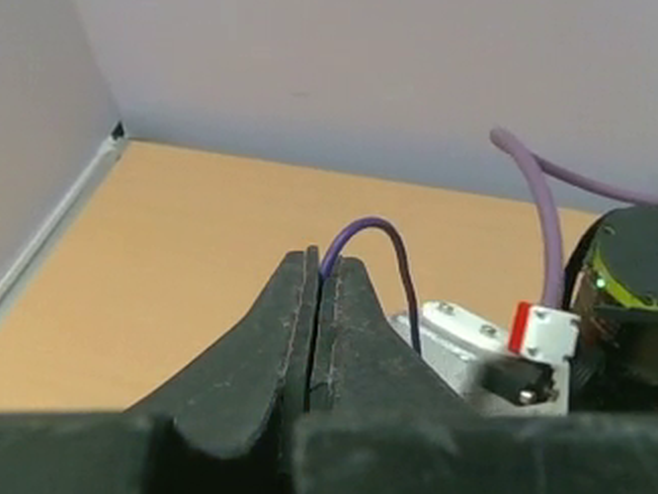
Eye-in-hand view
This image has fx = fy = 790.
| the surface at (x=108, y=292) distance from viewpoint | 33 in |
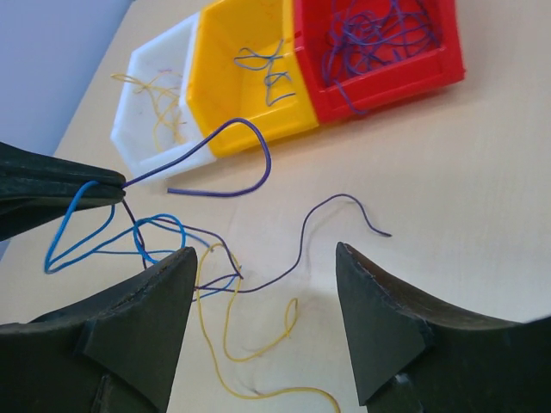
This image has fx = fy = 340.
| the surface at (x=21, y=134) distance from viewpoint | 26 in |
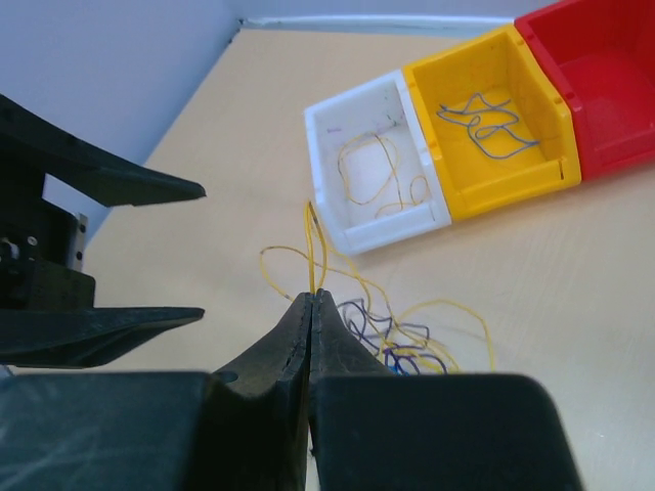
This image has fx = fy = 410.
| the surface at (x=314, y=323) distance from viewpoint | 4 in |
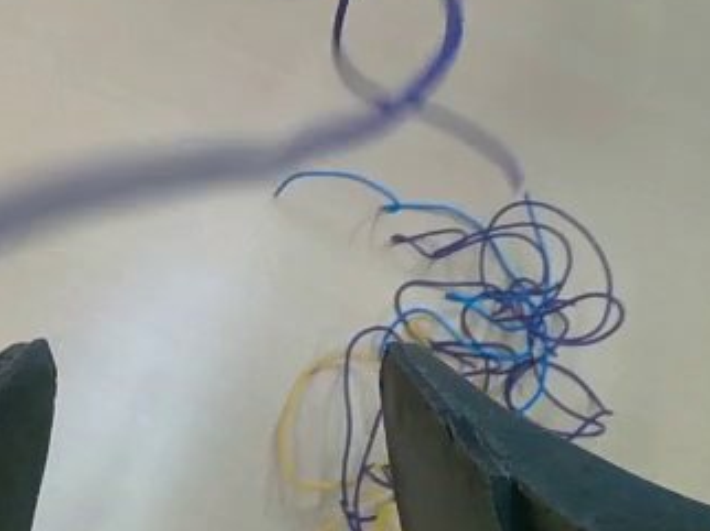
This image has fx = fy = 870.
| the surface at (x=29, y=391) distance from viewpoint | 5 in |
